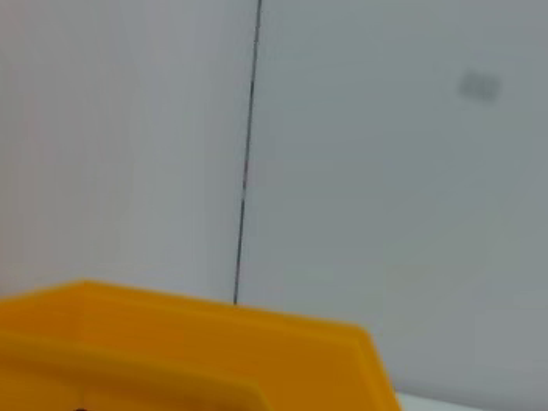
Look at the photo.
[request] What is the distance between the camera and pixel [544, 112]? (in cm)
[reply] 77.6cm
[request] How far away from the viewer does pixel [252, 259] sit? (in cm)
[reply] 87.2cm
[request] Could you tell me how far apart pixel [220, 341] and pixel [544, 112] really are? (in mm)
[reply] 378mm
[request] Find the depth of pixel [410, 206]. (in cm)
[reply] 81.6cm
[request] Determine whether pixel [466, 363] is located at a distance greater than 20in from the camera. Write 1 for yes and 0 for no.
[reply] 1
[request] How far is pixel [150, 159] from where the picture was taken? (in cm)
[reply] 71.7cm
